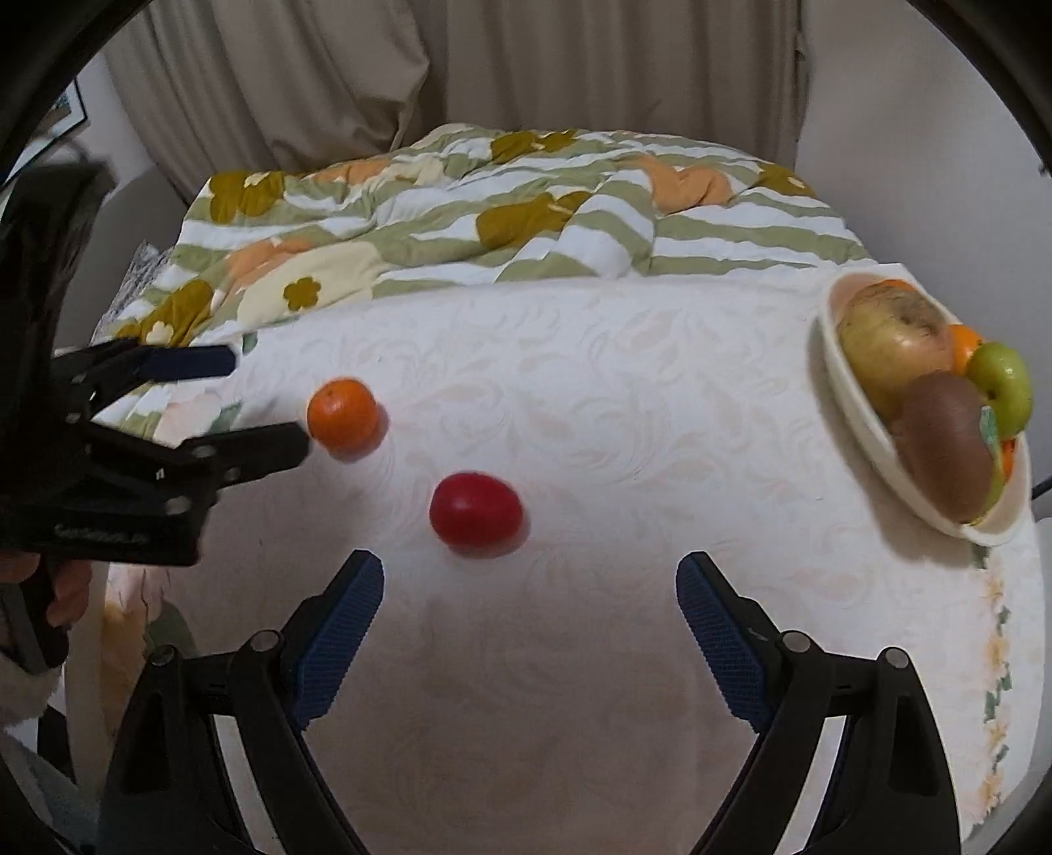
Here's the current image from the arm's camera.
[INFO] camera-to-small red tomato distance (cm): 14.4
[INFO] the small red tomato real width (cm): 3.5
